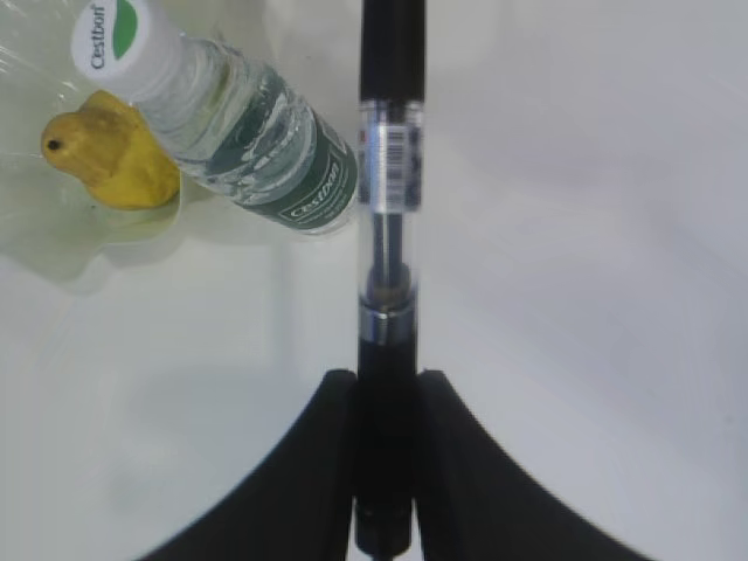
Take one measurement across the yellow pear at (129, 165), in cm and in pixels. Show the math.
Actual span ≈ 7.7 cm
Opposite edges: (62, 114), (172, 198)
Apparent span = √((172 − 62)² + (198 − 114)²) = 138 px
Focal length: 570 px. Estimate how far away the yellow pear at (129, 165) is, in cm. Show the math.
Distance from the camera = focal length × actual span / apparent span = 570 × 7.7 / 138 = 31.8 cm
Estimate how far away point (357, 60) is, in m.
0.36
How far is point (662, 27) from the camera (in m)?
0.30
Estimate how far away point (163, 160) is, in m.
0.35
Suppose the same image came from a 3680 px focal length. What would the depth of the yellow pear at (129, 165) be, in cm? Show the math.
Distance from the camera = focal length × actual span / apparent span = 3680 × 7.7 / 138 = 205.3 cm
